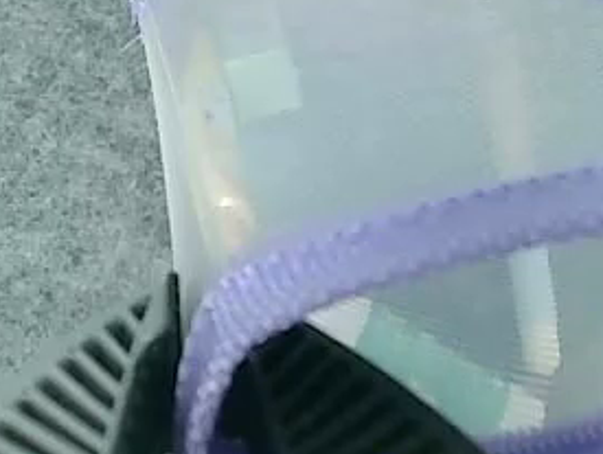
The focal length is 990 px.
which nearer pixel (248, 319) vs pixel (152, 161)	Pixel (248, 319).
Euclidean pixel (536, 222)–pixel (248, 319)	1.3 inches.
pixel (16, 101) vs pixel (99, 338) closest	Pixel (99, 338).
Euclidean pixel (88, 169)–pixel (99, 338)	6.7 inches.
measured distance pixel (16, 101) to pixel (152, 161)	1.7 inches.
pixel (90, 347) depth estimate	4.7 inches.
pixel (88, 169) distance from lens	11.2 inches.
